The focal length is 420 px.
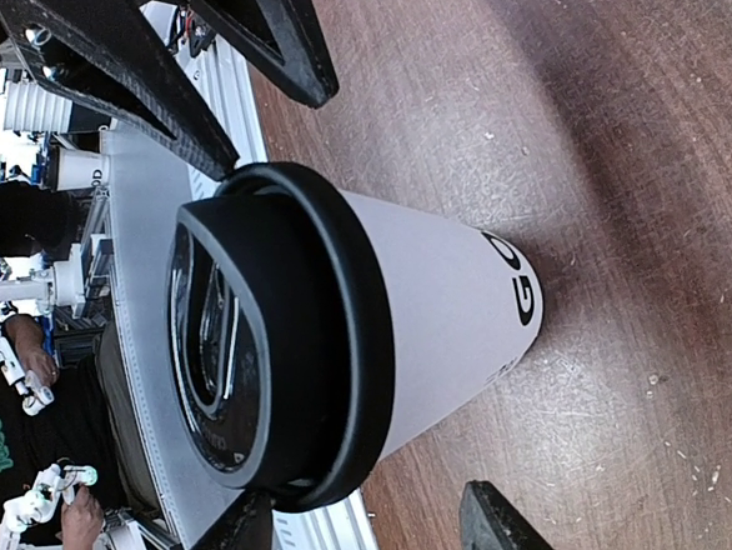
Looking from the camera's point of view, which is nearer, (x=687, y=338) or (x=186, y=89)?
(x=186, y=89)

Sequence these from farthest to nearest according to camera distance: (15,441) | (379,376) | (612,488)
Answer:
(15,441) > (612,488) > (379,376)

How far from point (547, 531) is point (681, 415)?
8.3cm

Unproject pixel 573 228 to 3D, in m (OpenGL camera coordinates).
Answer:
(0.081, 0.018, -0.151)

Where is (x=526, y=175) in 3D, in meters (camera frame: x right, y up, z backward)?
(0.066, 0.041, -0.164)

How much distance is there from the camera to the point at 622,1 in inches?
4.84

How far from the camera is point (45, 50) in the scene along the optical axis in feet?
0.271

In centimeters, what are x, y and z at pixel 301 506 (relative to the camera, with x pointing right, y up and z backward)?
(-1.4, -5.0, -8.2)

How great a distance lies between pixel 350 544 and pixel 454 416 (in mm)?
145

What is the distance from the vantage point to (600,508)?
143 millimetres

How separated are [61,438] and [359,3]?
949mm

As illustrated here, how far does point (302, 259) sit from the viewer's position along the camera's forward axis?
7.9 cm

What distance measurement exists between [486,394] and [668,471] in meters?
0.089

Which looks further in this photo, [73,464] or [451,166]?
[73,464]

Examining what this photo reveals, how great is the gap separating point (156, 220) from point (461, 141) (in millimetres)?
416

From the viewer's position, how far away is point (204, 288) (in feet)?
0.325

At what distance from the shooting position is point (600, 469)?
0.472 ft

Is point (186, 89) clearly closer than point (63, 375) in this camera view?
Yes

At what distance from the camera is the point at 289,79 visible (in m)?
0.113

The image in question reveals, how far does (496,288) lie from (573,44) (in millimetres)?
109

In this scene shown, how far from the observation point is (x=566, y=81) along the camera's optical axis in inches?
5.76

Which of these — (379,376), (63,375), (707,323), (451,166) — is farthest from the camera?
(63,375)

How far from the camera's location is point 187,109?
0.084 meters
